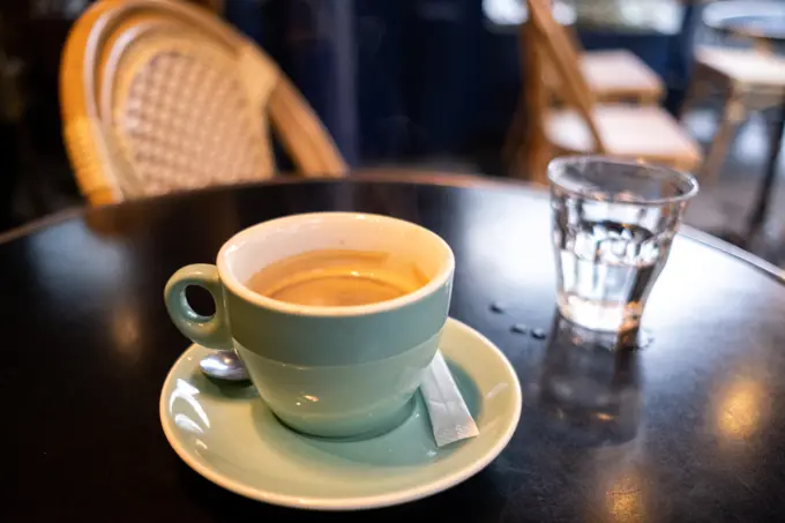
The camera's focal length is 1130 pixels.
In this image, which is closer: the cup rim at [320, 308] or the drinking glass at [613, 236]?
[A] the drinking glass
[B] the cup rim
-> [B]
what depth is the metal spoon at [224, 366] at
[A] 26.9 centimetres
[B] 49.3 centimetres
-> [B]
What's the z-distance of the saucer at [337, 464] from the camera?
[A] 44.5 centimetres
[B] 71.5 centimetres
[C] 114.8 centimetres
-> [A]
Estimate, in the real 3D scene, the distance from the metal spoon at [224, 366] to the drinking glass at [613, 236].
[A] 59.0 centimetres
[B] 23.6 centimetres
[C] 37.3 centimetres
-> [B]
